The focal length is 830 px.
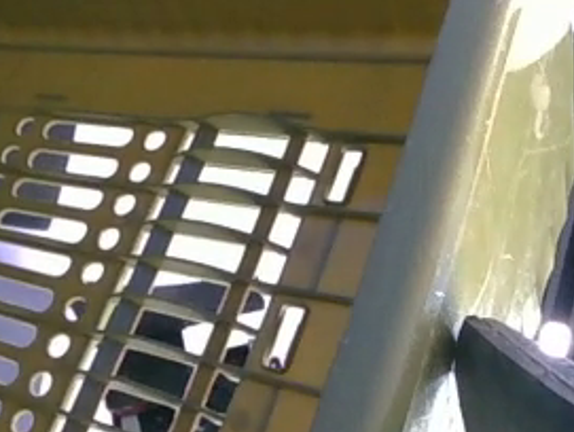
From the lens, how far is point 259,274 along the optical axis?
0.308 metres

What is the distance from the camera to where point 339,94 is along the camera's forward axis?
1.098ft

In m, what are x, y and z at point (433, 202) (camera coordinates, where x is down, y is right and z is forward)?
(-0.002, 0.020, 0.119)

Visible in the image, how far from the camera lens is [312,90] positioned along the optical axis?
0.339 meters

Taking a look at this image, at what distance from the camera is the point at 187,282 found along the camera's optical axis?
0.319 metres

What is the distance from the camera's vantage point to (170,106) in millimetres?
359

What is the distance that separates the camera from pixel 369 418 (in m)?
0.108

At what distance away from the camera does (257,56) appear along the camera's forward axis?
1.168 feet

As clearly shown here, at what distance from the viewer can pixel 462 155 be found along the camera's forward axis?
12.1cm

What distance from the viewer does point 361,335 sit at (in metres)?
0.114
